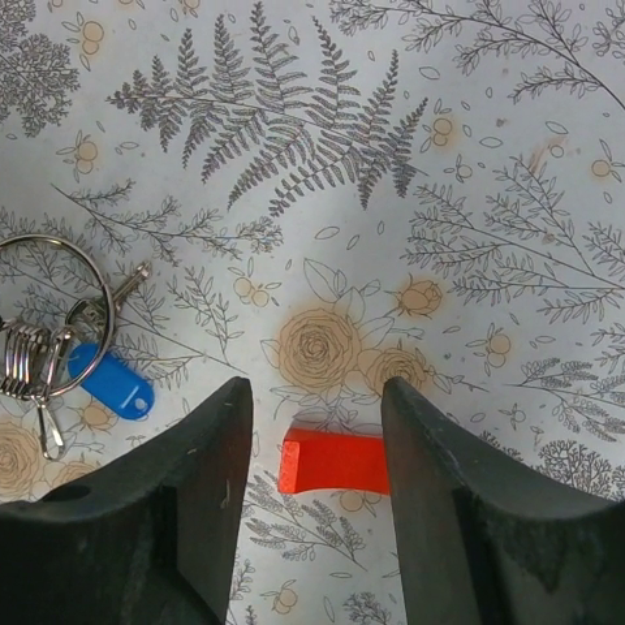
Query: If a person described the blue-capped key @ (116, 384) as being to the left of the red block @ (331, 461) here, did they make an error?
A: no B: yes
Result: A
Query: Taking the silver key @ (89, 309) as zero, is the gripper's sideways error toward the camera's left or right?
A: right B: left
Result: A
Query: If the camera rolled a full turn around its lens axis, which side of the image would the silver key @ (89, 309) be on, left or right?
A: right B: left
Result: B
Query: To blur out the blue-capped key @ (116, 384) for privacy, which half of the image should I blur, left or right?
A: left B: right
Result: A
